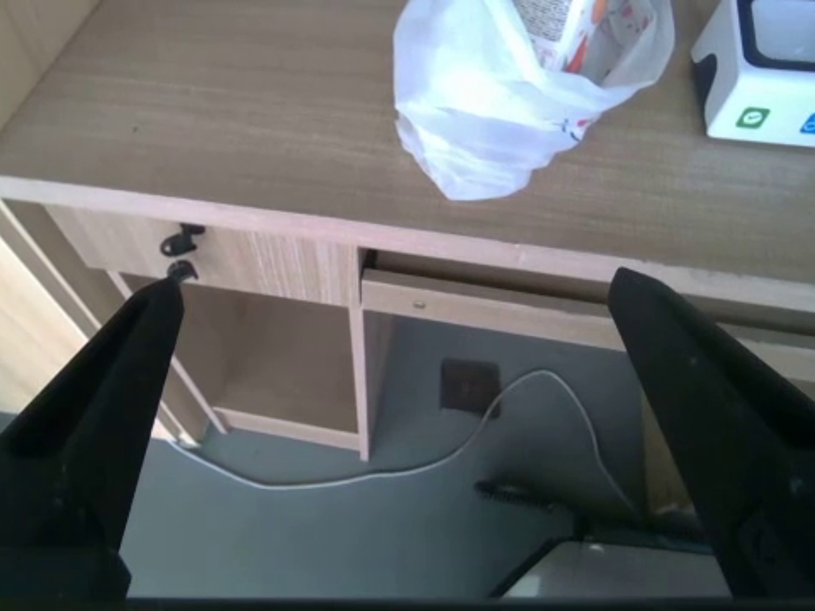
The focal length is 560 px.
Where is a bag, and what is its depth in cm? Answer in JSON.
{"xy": [494, 112], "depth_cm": 35.9}
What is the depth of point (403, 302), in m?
0.532
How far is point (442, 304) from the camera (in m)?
0.522
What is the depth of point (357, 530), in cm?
99.7
